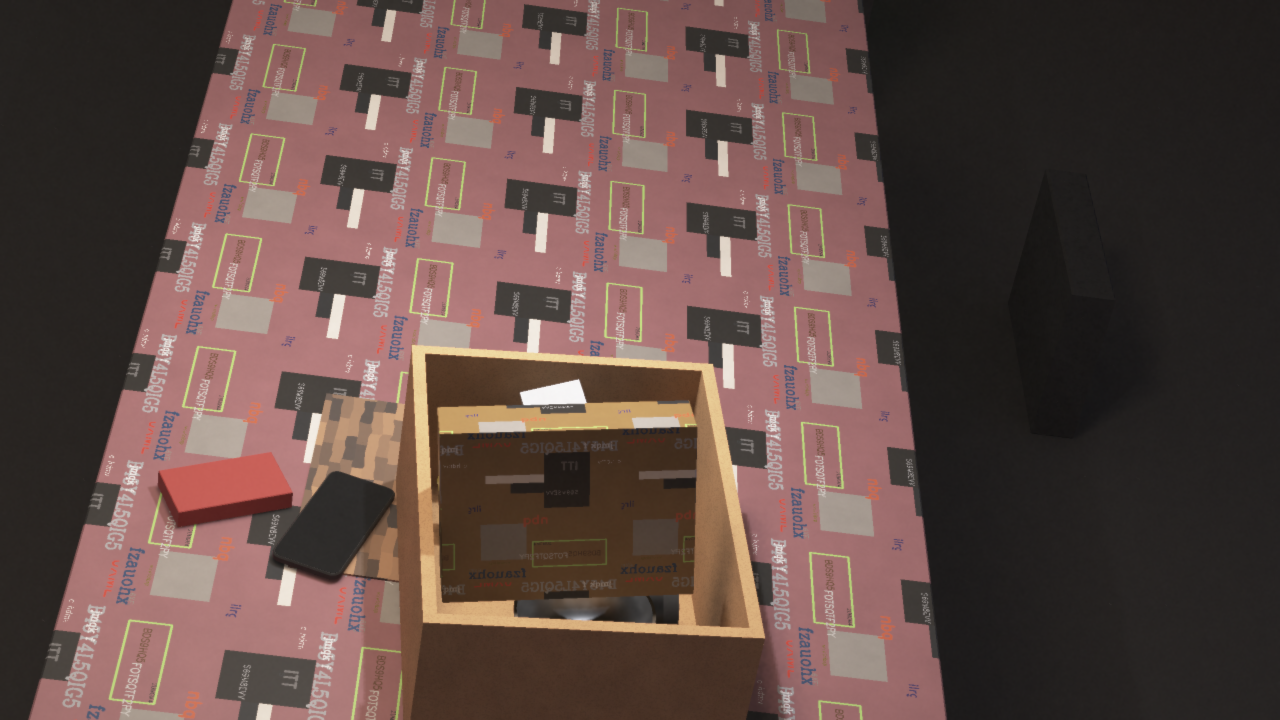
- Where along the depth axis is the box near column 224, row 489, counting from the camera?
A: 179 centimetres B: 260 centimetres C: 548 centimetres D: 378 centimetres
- B
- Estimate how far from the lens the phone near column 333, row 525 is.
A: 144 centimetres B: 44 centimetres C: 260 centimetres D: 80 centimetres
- C
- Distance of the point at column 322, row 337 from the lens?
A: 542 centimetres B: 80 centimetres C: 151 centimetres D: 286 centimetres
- D
